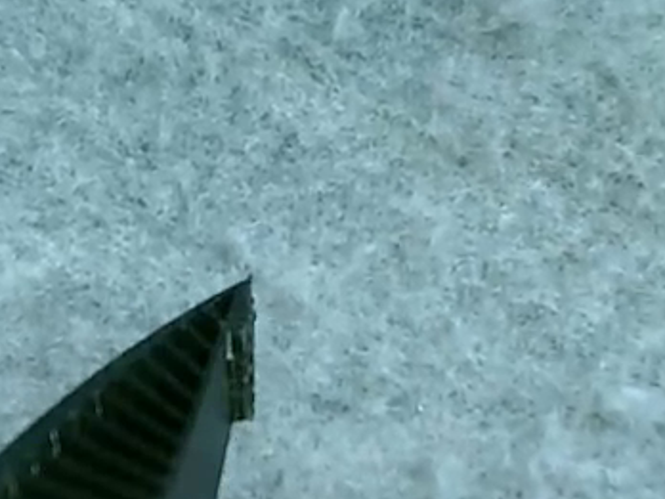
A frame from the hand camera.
The point at column 639, row 400 is further than the point at column 54, row 25 by how much?
About 3.1 cm
Could you work out the distance between the point at column 440, row 182 and the point at column 54, row 25?
About 6.4 cm
How big is the depth gap between the point at column 356, row 421 and the point at column 65, row 69?
About 2.1 cm
Where along the depth axis is the point at column 440, row 182, counting from the camera?
About 13.9 cm
Would you say the point at column 119, row 270 sits under 30 cm away from the camera? True or false?
True
Distance of the point at column 130, row 224 from camera < 30 cm? True or false?
True
